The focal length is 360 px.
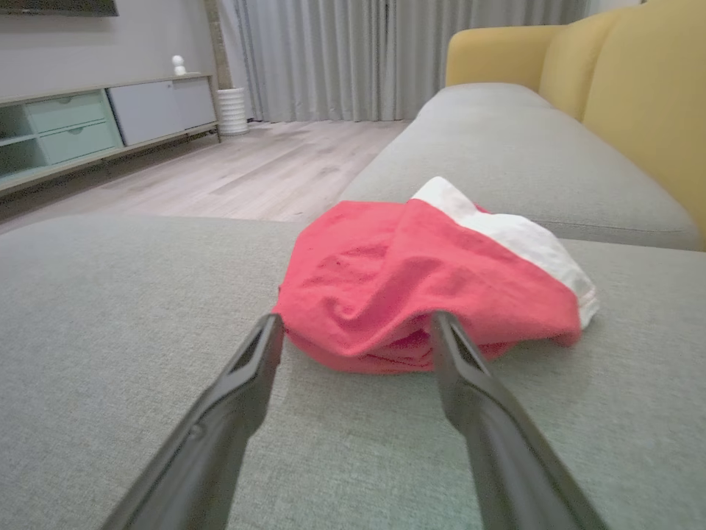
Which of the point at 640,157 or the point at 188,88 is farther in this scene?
the point at 188,88

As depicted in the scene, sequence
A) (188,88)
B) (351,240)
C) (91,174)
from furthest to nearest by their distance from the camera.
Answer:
(188,88)
(91,174)
(351,240)

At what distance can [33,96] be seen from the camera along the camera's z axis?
65.89 inches

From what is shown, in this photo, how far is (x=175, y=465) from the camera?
6.1cm

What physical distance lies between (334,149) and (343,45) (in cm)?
144.5

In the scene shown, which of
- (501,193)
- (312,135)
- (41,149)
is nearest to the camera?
(501,193)

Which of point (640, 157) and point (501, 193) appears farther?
point (640, 157)

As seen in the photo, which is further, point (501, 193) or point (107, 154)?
point (107, 154)

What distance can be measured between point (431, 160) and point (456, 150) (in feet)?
0.241

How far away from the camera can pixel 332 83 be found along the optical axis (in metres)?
3.599

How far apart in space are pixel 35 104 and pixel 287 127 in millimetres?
2056

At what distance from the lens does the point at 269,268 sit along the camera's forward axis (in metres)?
0.316

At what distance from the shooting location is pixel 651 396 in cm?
18.2

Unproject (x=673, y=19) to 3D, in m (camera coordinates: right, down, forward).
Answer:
(0.667, -0.512, 0.757)

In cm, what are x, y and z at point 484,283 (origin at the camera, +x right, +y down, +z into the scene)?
(6.5, 0.9, 18.0)

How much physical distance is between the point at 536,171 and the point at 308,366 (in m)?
0.562

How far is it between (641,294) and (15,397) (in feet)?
1.407

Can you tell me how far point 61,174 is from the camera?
220.3cm

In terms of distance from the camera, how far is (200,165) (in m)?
2.352

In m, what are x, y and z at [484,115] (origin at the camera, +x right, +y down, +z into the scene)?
(0.388, -0.441, 1.106)

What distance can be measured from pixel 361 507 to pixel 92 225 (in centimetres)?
50.7

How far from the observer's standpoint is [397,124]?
3318 mm

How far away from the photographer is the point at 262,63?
12.091ft
